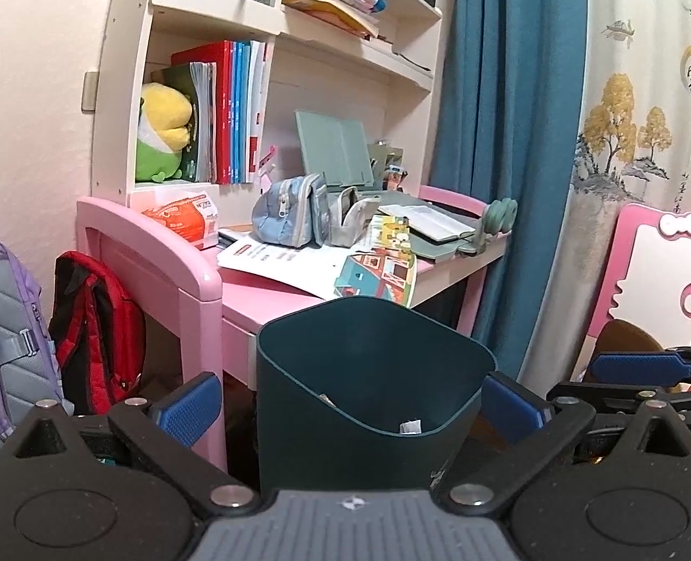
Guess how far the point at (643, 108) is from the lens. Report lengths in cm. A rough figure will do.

94 centimeters.

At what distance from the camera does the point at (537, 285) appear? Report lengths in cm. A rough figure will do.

128 centimeters.

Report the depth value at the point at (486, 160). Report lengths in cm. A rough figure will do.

131 centimeters.

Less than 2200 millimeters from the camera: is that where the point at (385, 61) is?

Yep.

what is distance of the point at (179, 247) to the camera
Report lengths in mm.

459 millimeters.

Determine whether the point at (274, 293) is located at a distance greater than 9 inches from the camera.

Yep.

